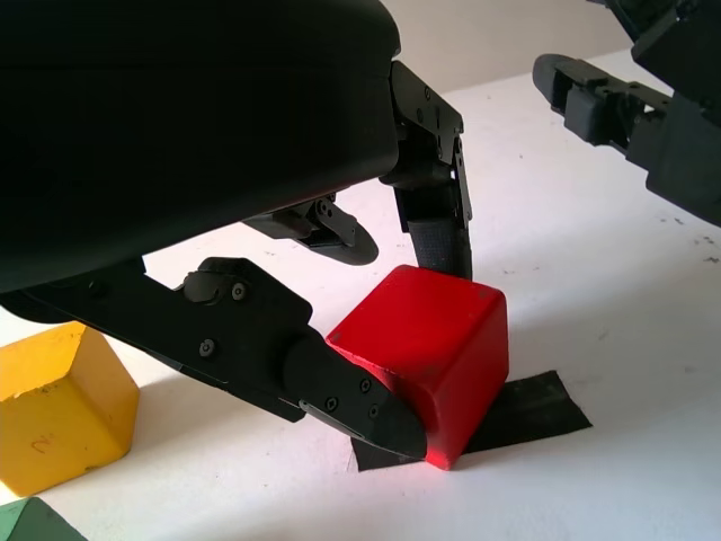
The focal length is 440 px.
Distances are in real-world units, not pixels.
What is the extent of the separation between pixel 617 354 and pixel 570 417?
42 millimetres

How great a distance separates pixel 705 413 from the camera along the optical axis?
16.3 centimetres

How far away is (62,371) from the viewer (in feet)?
0.572

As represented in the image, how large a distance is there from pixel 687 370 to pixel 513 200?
0.525ft

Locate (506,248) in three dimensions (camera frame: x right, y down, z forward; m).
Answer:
(0.088, -0.011, 0.264)

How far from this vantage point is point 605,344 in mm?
194

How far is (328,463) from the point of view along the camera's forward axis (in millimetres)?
172

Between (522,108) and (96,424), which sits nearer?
(96,424)

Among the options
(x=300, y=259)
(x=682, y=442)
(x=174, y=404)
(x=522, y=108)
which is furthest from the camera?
(x=522, y=108)

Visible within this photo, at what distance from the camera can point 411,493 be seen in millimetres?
156

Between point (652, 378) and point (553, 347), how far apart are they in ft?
0.127

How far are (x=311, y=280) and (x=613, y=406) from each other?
6.77 inches

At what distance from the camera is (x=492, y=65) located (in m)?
0.568

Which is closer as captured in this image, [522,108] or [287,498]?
[287,498]

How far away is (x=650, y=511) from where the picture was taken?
0.140 metres

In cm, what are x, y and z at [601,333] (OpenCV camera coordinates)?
(11.0, 3.0, 20.0)

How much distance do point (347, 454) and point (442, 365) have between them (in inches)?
2.54

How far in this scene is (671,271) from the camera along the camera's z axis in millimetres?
224

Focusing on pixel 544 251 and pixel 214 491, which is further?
pixel 544 251

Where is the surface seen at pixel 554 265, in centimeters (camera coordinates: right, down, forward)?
(10.8, 0.0, 24.4)

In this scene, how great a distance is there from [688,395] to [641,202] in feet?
0.501

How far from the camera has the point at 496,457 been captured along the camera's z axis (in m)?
0.161

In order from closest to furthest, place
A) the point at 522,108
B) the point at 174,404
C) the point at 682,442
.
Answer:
the point at 682,442
the point at 174,404
the point at 522,108
